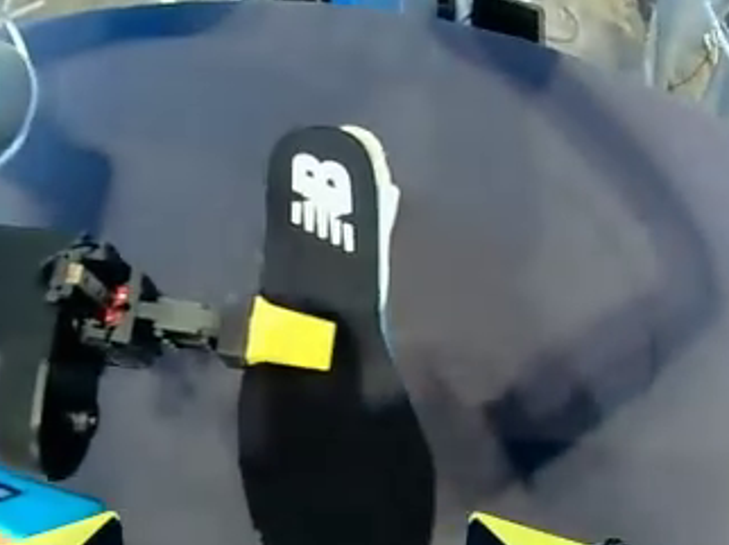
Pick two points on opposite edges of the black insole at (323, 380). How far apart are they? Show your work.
Actual span ≈ 7.0 cm
Opposite edges: (240, 397), (391, 368)
Apparent span = √((391 - 240)² + (397 - 368)²) = 154 px
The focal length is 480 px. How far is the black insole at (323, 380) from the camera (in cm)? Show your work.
Depth = focal length · actual span / apparent span = 480 · 7.0 / 154 = 21.8 cm
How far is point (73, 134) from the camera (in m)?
0.51
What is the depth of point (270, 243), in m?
0.23
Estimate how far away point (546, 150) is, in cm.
46.8
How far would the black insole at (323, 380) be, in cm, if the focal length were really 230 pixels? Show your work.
Depth = focal length · actual span / apparent span = 230 · 7.0 / 154 = 10.5 cm
